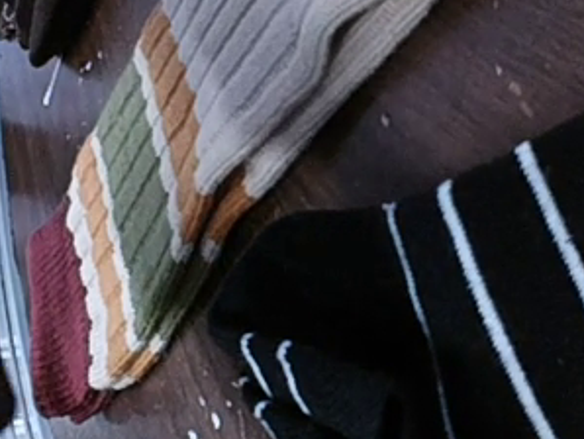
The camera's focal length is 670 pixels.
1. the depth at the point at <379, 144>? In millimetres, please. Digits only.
119
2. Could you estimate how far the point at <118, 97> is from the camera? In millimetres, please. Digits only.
211
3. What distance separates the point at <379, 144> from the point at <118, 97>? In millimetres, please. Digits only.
120
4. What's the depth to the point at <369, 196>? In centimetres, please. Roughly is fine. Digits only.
12
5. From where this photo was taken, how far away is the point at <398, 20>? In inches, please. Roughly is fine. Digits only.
4
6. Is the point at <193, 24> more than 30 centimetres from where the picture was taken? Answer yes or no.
no
